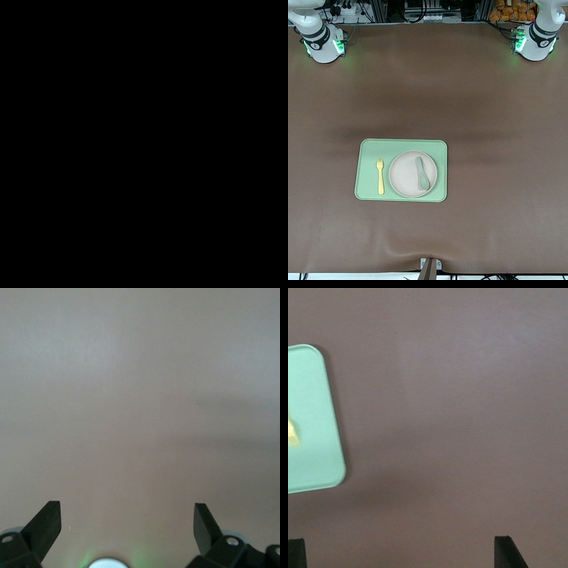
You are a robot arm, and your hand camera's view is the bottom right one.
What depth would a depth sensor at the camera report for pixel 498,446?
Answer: 58.0 centimeters
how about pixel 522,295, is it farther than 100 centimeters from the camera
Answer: Nope
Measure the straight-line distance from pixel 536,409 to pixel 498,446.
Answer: 9.3 centimeters
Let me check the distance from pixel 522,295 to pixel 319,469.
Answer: 47.7 centimeters
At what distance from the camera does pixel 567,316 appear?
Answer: 54.4 centimeters
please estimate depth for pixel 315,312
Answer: 56.2 centimeters
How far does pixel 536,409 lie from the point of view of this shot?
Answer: 56.8 centimeters
